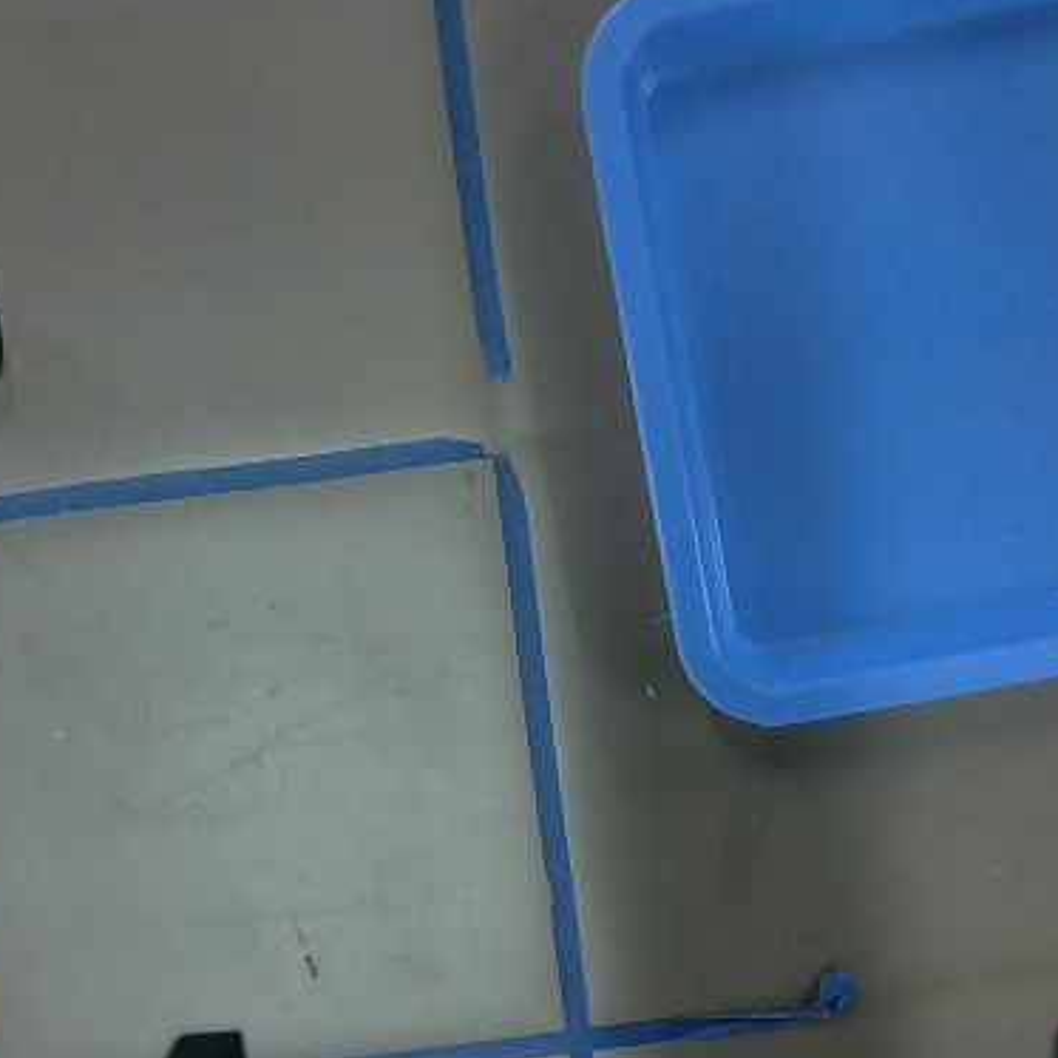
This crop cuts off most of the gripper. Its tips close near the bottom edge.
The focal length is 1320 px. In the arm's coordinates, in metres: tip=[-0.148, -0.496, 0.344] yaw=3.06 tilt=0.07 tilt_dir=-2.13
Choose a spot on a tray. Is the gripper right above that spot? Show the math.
Tray: at (1031, 225)
Where the gripper would land: (565, 672)
Error right in the image ≈ 0.179 m
Error up in the image ≈ 0.167 m
Image right, in the arm's axes = (cos(yaw), sin(yaw)) = (cos(3.06), sin(3.06)) = (-0.997, 0.082)
Image up, in the arm's axes = (-sin(yaw), cos(yaw)) = (-0.082, -0.997)
Move = error right × image right + error up × image up = 0.179 × (-0.997, 0.082) + 0.167 × (-0.082, -0.997) = (-0.192, -0.152) m
Goal = tip + move = (-0.148, -0.496) + (-0.192, -0.152) = (-0.340, -0.648) m
Distance to move = √((-0.192)² + (-0.152)²) = 0.245 m
Lined up (within 0.02 m)? 0.245 ≥ 0.02, so no
